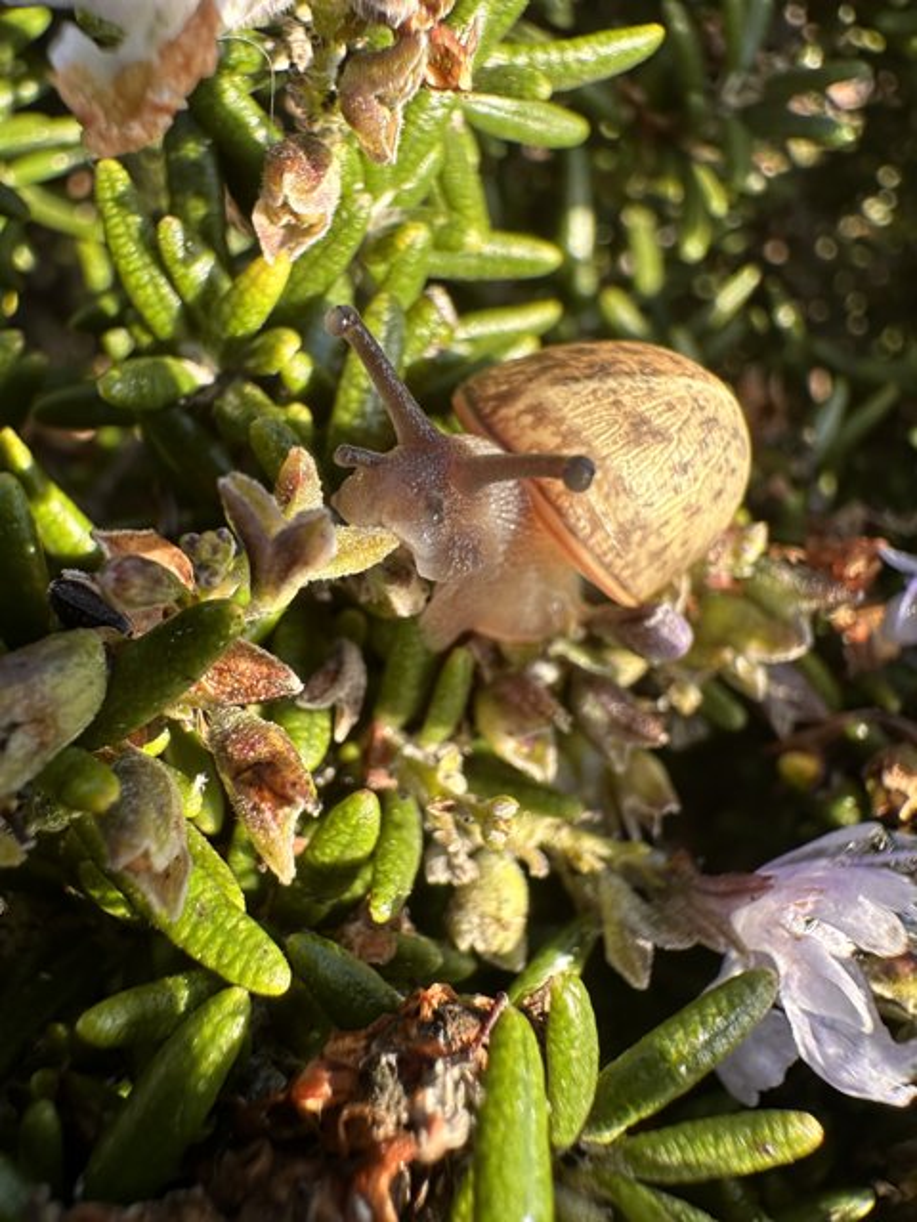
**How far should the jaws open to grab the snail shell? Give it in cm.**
1.2 cm

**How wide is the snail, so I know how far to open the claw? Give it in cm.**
1.2 cm

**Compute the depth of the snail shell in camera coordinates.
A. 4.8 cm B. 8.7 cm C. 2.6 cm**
B

